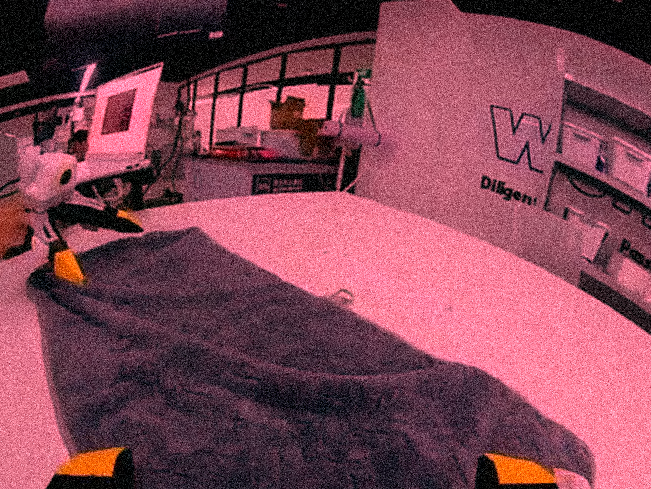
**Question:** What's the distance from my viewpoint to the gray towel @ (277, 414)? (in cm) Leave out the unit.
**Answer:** 19.6

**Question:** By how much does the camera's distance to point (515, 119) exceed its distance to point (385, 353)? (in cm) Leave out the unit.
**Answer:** 190.7

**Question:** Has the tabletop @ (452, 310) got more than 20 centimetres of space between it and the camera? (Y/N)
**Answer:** Y

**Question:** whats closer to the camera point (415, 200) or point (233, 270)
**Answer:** point (233, 270)

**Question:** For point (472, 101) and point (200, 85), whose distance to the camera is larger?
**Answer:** point (200, 85)

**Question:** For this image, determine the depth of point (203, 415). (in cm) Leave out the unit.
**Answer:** 18.2

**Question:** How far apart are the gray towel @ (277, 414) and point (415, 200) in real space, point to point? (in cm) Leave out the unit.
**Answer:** 277.1

